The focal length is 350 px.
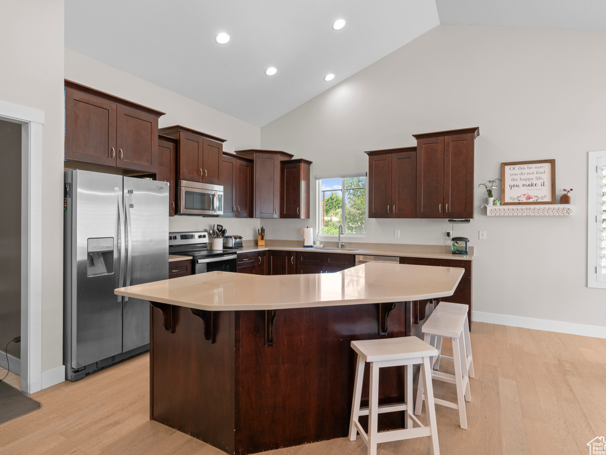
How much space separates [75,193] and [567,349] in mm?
4813

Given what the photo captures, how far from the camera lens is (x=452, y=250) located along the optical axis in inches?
179

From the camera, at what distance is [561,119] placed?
4.12m

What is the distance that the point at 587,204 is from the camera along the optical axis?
13.1 ft

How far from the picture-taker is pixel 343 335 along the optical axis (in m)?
2.04

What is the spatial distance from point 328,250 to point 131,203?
2.77m

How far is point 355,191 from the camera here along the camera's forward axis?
17.9 ft

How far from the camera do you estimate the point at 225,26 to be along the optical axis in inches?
147

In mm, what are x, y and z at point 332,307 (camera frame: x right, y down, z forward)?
(169, 468, 2014)

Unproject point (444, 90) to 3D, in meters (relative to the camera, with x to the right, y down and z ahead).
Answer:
(1.94, -1.87, 4.75)

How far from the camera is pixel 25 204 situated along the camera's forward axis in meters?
2.52

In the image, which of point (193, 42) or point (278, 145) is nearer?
point (193, 42)

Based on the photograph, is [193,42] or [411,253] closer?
[193,42]

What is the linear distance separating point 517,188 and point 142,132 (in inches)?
173

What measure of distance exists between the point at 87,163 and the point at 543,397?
415cm

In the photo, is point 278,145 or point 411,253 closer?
point 411,253

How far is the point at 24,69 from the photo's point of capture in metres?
2.47

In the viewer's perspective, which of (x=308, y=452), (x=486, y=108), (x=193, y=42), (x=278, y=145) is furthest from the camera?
(x=278, y=145)

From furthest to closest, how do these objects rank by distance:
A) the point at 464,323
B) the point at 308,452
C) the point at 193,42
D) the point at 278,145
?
the point at 278,145
the point at 193,42
the point at 464,323
the point at 308,452

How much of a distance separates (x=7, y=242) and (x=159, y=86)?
2517 mm

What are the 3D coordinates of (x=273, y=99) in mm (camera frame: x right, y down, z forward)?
(-473, -2016, 5428)

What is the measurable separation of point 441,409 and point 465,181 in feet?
9.06

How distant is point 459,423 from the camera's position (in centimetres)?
219
